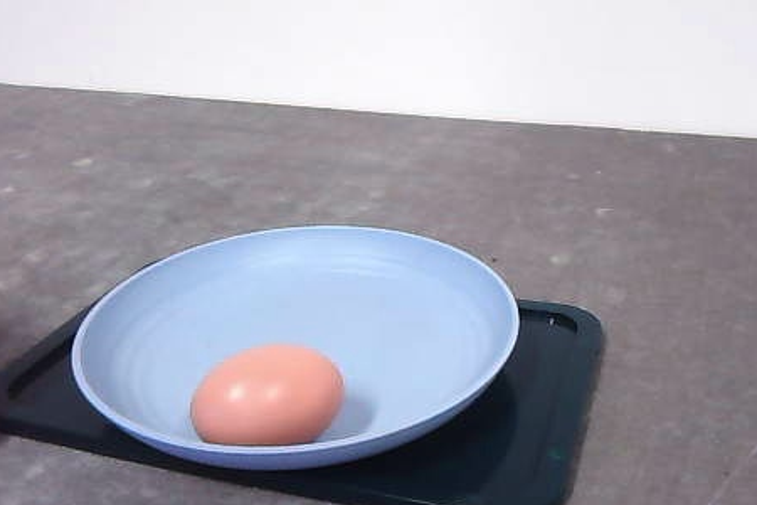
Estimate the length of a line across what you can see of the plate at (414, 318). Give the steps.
True size ≈ 18.8 cm
Edge pixels: (73, 372), (516, 323)
Apparent size = √((516 − 73)² + (372 − 323)²) = 446 px
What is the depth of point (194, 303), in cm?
39.4
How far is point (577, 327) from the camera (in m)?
0.389
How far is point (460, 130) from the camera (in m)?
0.698
